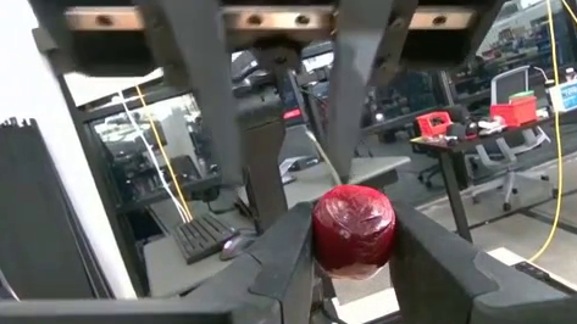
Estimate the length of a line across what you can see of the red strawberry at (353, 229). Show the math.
Actual size ≈ 2.2 cm
Edge pixels: (353, 185), (353, 278)
Size in the image = 278 − 185 = 93 px
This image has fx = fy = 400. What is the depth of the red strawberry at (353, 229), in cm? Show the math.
Depth = focal length × actual size ÷ size in the image = 400 × 2.2 ÷ 93 = 9.5 cm
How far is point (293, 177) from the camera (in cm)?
143.0
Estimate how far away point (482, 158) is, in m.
3.359
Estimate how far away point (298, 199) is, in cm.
107.8
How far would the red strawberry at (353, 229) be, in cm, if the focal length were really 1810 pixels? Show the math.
Depth = focal length × actual size ÷ size in the image = 1810 × 2.2 ÷ 93 = 42.8 cm
